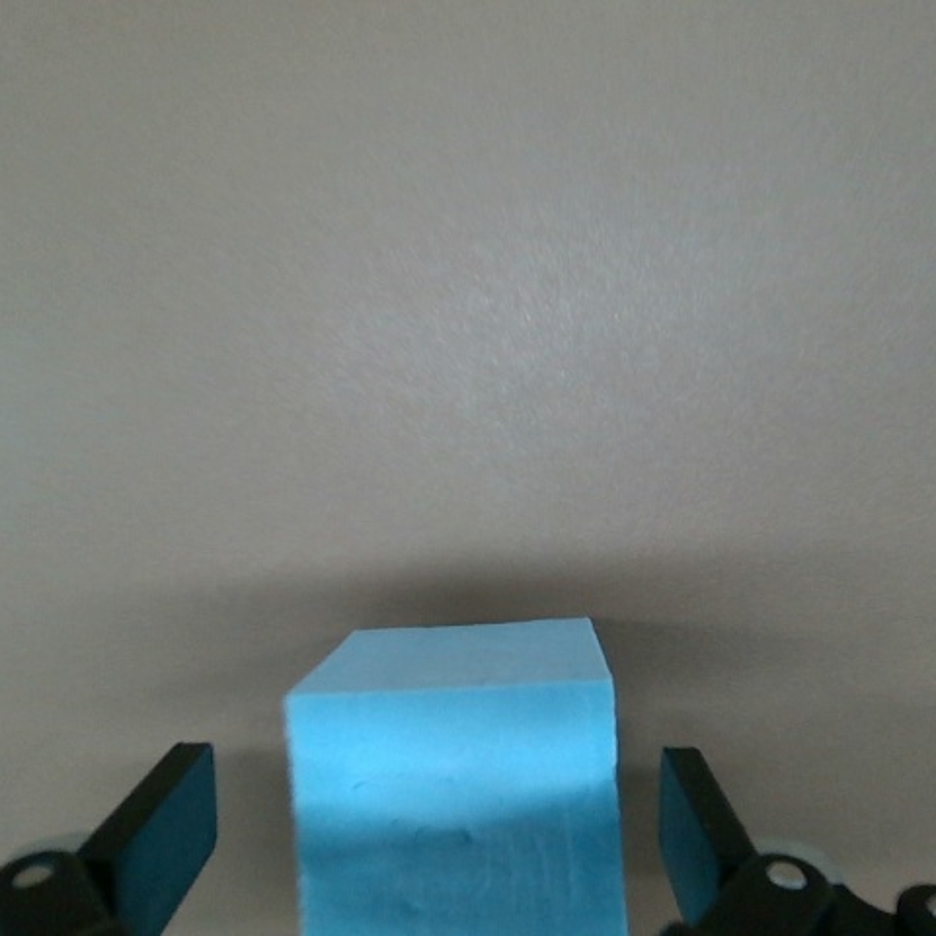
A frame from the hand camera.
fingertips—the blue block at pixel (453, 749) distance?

Estimated at 38 mm.

